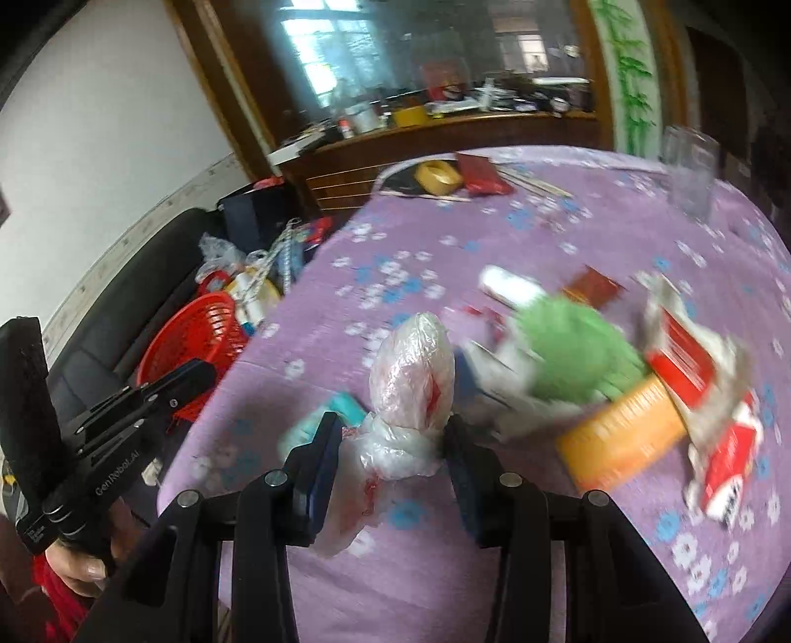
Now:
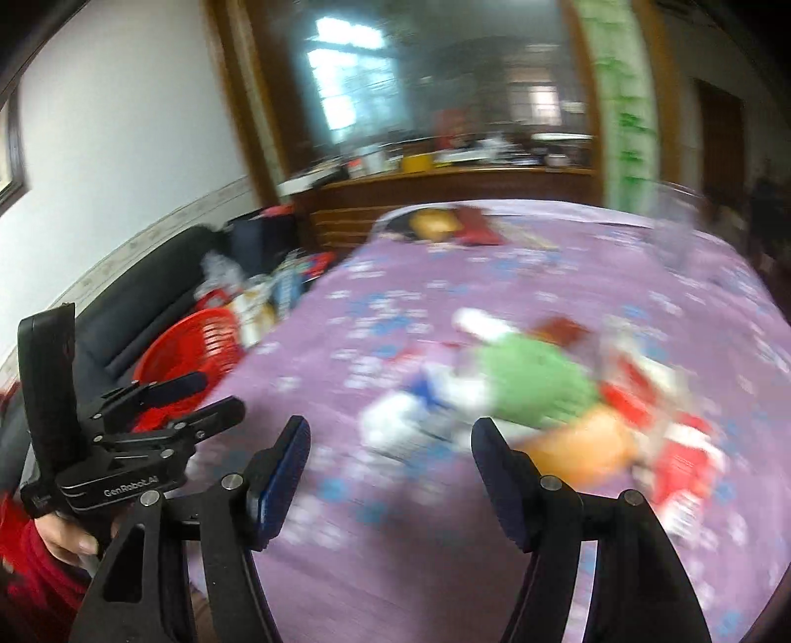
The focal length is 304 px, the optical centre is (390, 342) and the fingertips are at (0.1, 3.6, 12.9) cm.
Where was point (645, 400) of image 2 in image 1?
[696, 373]
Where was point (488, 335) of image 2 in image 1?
[515, 298]
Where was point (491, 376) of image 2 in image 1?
[531, 350]
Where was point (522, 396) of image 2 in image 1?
[567, 371]
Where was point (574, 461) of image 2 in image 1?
[622, 445]
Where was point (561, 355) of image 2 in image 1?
[599, 320]
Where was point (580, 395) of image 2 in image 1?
[626, 366]
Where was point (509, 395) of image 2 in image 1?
[553, 371]
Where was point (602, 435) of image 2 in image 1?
[650, 411]
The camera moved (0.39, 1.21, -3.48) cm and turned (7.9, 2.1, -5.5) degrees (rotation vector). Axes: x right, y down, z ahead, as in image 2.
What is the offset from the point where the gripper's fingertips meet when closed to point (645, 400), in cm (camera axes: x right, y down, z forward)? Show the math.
Match in image 1: (696, 373)
Lens distortion: too large to triangulate
Depth ~ 14.5 cm
Right of the camera ~ 16.9 cm
Down from the camera ~ 3.8 cm
From the fingertips = (right, down, depth) - fingertips = (16.9, 3.8, 14.5) - (0.1, 3.6, 12.9) = (16.8, 0.2, 1.6) cm
Between the fingers? no
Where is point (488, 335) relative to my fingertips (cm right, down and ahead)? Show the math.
Match in image 1: (515, 298)
Lens distortion: too large to triangulate
Depth ~ 29.4 cm
Right of the camera ~ 9.8 cm
Down from the camera ~ -0.7 cm
From the fingertips = (right, down, depth) - fingertips = (9.8, -0.7, 29.4) - (0.1, 3.6, 12.9) = (9.7, -4.3, 16.5) cm
Between the fingers? no
